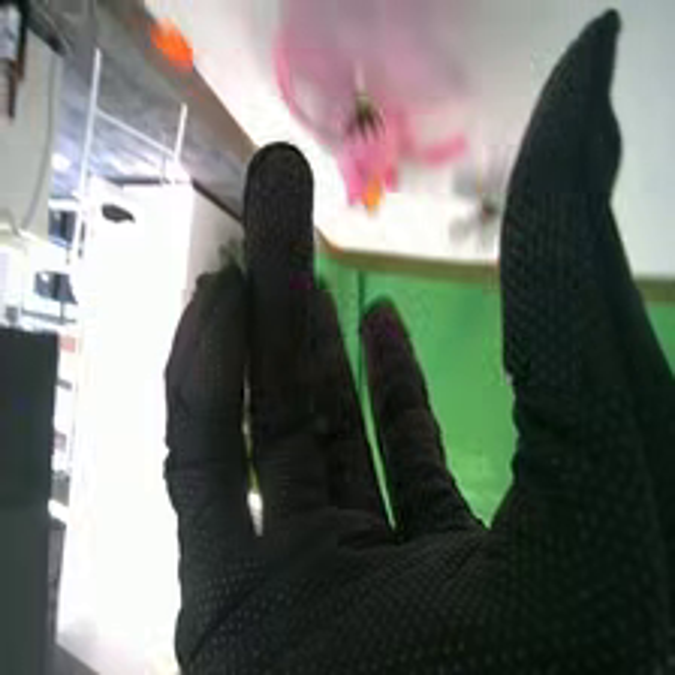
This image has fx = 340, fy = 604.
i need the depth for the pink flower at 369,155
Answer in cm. 14.2 cm.
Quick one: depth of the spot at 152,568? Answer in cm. 274.7 cm.
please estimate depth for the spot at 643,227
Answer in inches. 7.4 in.
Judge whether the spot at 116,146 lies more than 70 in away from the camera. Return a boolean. True
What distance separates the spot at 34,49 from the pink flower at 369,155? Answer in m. 2.194 m.
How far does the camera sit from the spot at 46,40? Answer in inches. 65.2 in.
